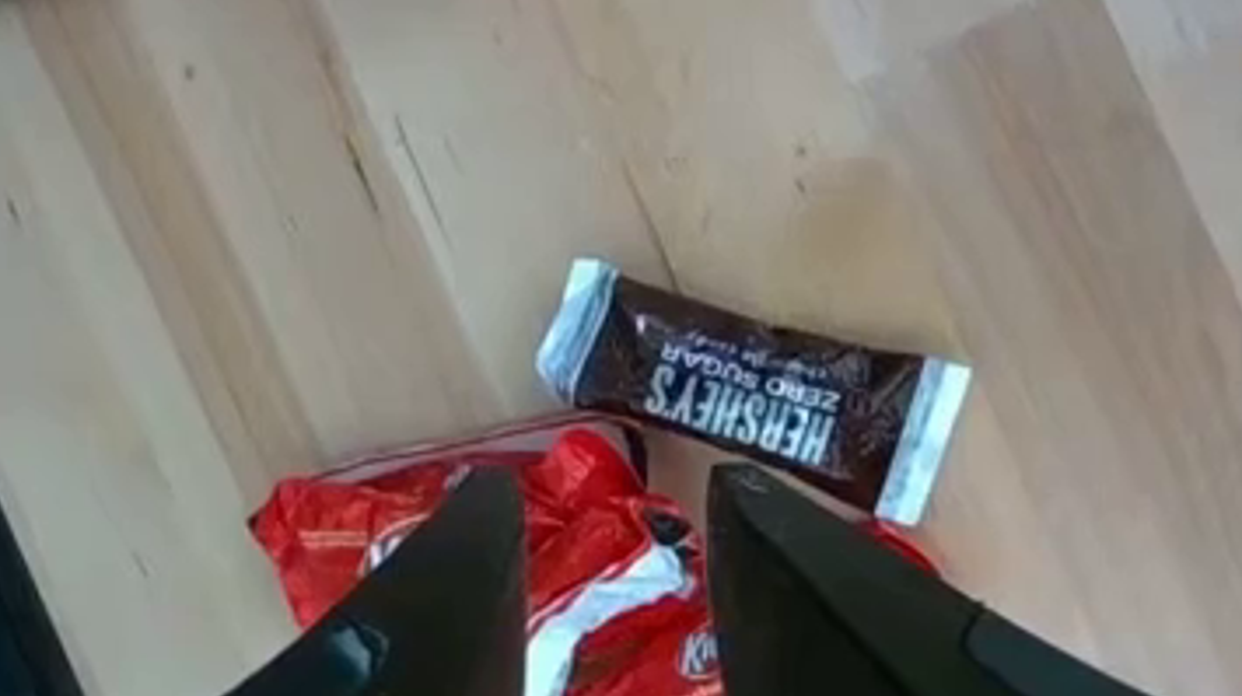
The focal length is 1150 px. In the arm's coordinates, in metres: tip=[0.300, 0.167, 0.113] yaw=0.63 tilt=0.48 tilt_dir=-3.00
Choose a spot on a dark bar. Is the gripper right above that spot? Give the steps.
Dark bar: at (767, 393)
Going straight down, the gripper lands at: (843, 360)
Error right in the image ≈ -0.012 m
Error up in the image ≈ -0.006 m
Image right, in the arm's axes = (cos(yaw), sin(yaw)) = (cos(0.63), sin(0.63)) = (0.808, 0.589)
Image up, in the arm's axes = (-sin(yaw), cos(yaw)) = (-0.589, 0.808)
Move = error right · image right + error up · image up = -0.012 · (0.808, 0.589) + (-0.006) · (-0.589, 0.808) = (-0.006, -0.012) m
Goal = tip + move = (0.300, 0.167) + (-0.006, -0.012) = (0.294, 0.155) m
Distance to move = √((-0.006)² + (-0.012)²) = 0.013 m
Lined up (within 0.02 m)? 0.013 < 0.02, so yes
